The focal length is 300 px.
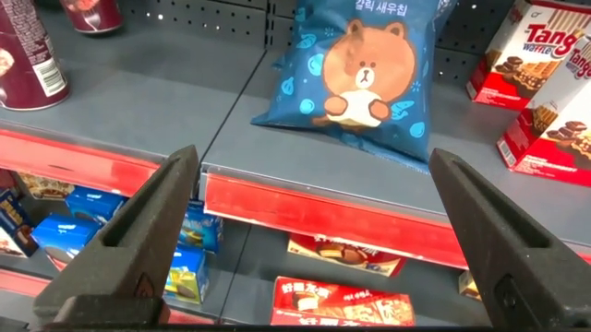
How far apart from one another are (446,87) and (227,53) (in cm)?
35.4

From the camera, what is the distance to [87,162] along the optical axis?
302 mm

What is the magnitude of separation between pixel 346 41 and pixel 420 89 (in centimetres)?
8.4

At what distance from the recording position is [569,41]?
38.9cm

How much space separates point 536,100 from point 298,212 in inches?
11.29

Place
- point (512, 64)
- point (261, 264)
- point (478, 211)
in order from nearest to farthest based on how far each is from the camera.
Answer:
point (478, 211) → point (512, 64) → point (261, 264)

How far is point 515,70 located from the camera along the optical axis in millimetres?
417

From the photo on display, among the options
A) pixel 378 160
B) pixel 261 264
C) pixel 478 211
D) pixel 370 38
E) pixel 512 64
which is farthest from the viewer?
pixel 261 264

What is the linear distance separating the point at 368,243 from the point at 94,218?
0.55 meters

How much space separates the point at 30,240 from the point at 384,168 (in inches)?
29.24

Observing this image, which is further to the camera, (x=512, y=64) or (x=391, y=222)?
(x=512, y=64)

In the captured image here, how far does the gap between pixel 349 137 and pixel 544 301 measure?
281 millimetres

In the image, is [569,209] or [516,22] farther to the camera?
[516,22]

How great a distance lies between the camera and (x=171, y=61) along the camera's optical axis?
0.43 metres

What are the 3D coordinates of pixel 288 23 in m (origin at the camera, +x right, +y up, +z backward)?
(-0.008, 0.223, -0.467)

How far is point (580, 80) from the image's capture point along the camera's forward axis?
27.7 cm

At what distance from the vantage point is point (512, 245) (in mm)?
78

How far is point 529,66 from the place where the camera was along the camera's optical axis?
412mm

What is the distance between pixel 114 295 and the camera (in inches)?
2.46

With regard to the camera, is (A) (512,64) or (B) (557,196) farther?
(A) (512,64)

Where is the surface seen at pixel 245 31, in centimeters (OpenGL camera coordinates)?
(-7.9, 21.9, -48.8)

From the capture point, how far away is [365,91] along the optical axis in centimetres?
28.7

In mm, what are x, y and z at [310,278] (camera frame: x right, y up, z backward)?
(38, -250, -667)
